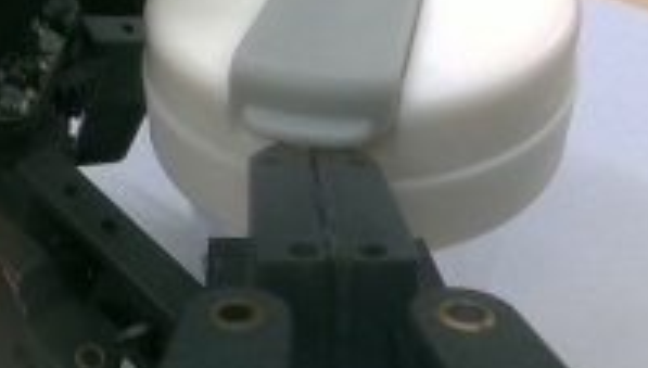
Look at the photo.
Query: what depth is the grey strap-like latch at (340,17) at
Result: around 0.098 metres
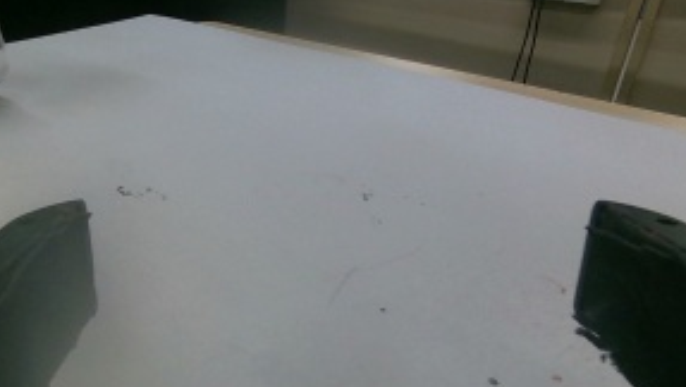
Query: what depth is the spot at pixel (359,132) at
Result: around 0.356 metres
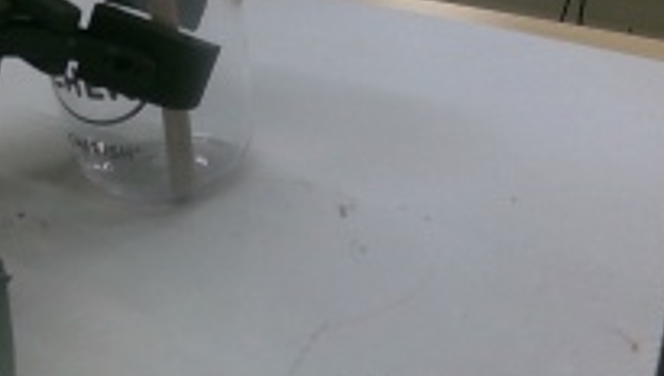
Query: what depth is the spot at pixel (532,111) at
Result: around 0.333 metres
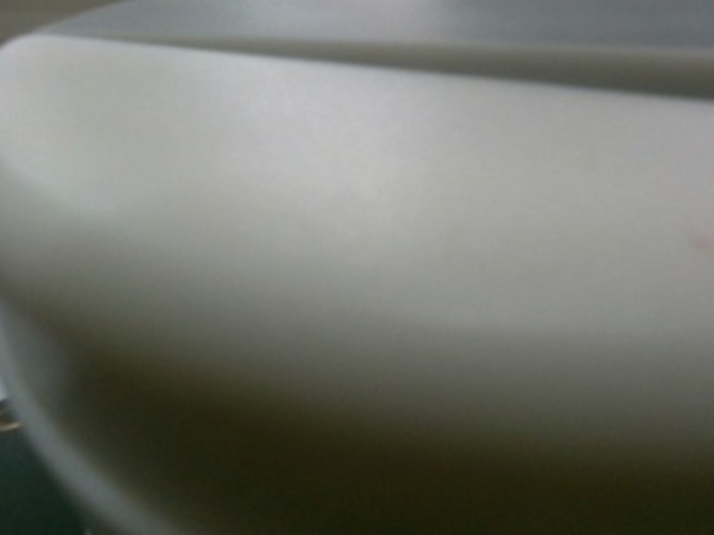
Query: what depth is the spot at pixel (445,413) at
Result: around 0.061 metres
